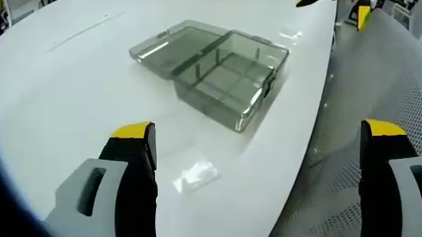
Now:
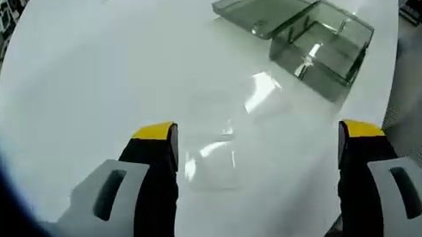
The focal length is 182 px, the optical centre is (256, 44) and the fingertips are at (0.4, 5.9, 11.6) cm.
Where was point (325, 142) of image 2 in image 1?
[233, 174]
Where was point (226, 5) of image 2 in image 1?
[141, 50]
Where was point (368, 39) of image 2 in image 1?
[279, 63]
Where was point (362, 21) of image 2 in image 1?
[274, 45]
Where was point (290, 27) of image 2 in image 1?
[195, 64]
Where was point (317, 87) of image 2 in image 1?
[224, 120]
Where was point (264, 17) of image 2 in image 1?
[174, 57]
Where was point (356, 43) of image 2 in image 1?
[270, 68]
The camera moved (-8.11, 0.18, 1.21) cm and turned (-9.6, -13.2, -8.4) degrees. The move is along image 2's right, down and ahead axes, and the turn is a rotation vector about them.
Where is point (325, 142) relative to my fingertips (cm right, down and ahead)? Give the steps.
In image 1: (233, 174)
Lens distortion: too large to triangulate
Depth ~ 17.2 cm
Right of the camera ~ 7.9 cm
Down from the camera ~ 11.0 cm
Offset = (right, down, depth) - fingertips = (7.9, 11.0, 17.2) - (0.4, 5.9, 11.6) = (7.5, 5.1, 5.6) cm
Would closing now pinch that exact spot? no
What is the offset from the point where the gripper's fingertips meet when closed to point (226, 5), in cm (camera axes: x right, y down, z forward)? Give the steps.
In image 1: (141, 50)
Lens distortion: too large to triangulate
Depth ~ 29.6 cm
Right of the camera ~ -5.0 cm
Down from the camera ~ -6.6 cm
Offset = (right, down, depth) - fingertips = (-5.0, -6.6, 29.6) - (0.4, 5.9, 11.6) = (-5.4, -12.5, 18.0) cm
Would closing now pinch that exact spot? no
